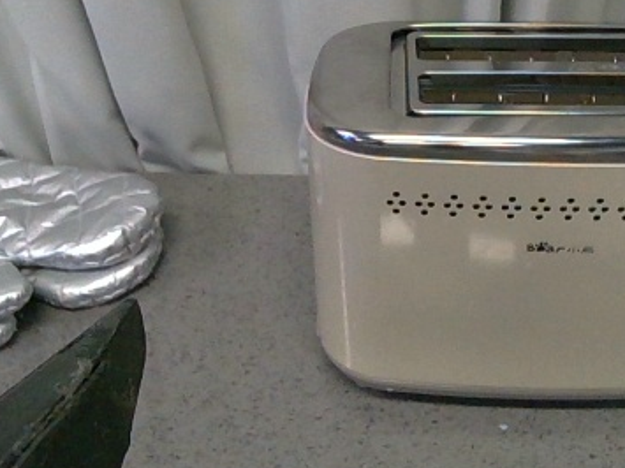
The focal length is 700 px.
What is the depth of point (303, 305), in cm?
48.6
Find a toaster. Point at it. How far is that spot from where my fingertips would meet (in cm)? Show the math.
Where the fingertips would meet: at (416, 318), depth ≈ 10.0 cm
Toaster: at (550, 201), depth ≈ 32.7 cm
Ahead = object depth − fingertip depth = 32.7 − 10.0 = 22.7 cm
Right of the fingertips ≈ 8.0 cm
Down from the fingertips ≈ -0.4 cm
Total distance = √(ahead² + right² + down²) = √(22.7² + 8.0² + (-0.4)²) = 24.1 cm
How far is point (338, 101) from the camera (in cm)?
34.9
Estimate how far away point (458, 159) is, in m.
0.322
